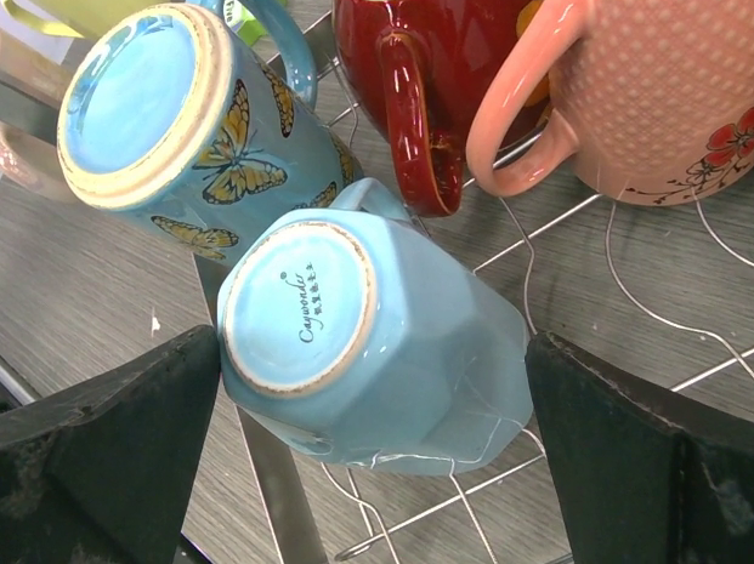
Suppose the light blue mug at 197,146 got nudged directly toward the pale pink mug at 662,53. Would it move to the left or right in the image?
right
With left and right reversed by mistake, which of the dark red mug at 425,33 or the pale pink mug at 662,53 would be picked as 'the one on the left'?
the pale pink mug
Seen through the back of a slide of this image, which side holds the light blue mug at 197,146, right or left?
right
